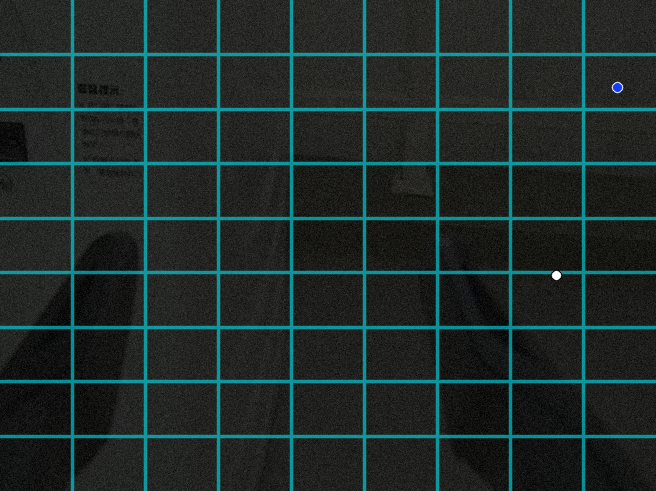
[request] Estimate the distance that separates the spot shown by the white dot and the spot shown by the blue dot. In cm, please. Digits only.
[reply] 32.5
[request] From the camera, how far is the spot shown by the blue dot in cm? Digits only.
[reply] 118.4
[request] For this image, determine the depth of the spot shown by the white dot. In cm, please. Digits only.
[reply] 115.2
